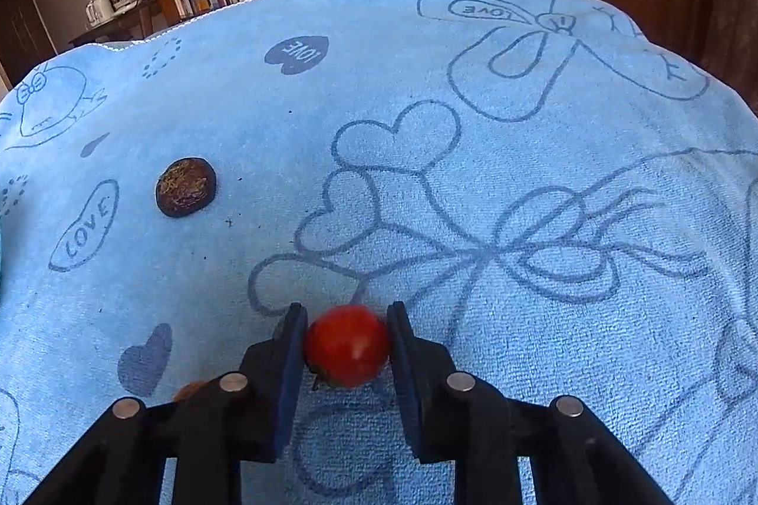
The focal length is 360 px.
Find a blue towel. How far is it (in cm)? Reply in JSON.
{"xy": [577, 211], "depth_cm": 14.8}
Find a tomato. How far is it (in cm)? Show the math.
Position in the image: (348, 343)
Edges: (313, 322), (381, 368)
Size in the image = √((381 - 313)² + (368 - 322)²) = 82 px
Physical size ≈ 2.6 cm
Depth = focal length · physical size / size in the image = 360 · 2.6 / 82 = 11.4 cm
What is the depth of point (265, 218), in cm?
18.3
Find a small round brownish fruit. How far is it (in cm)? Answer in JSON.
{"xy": [188, 184], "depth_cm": 18.9}
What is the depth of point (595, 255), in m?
0.133
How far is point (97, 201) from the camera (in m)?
0.224
